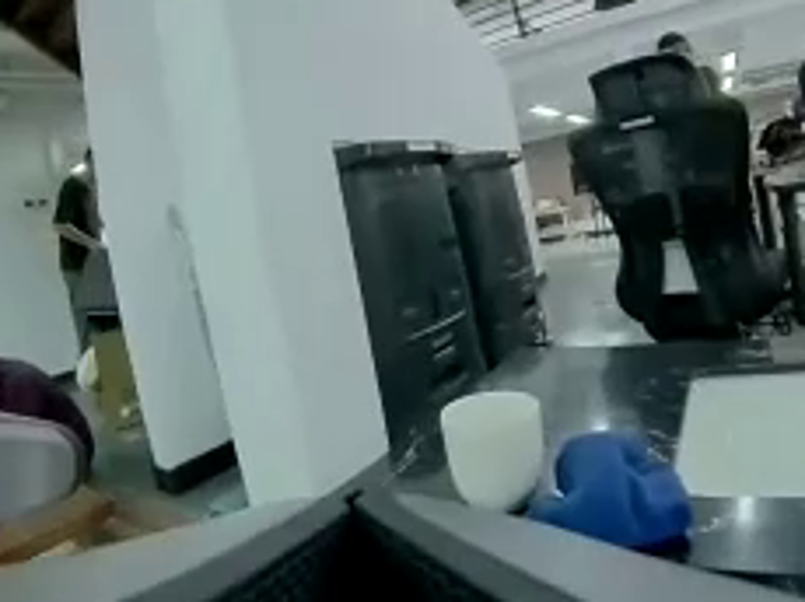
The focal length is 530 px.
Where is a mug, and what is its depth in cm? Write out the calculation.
Pixel: (491, 446)
Endpoints: (444, 461), (544, 444)
Size in pixels = sqrt((544 - 444)^2 + (461 - 444)^2) = 101 px
True size: about 8.0 cm
Distance from the camera = focal length * true size / size in pixels = 530 * 8.0 / 101 = 42.0 cm
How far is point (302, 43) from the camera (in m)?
1.041
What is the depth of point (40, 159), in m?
3.964
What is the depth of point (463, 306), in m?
1.646
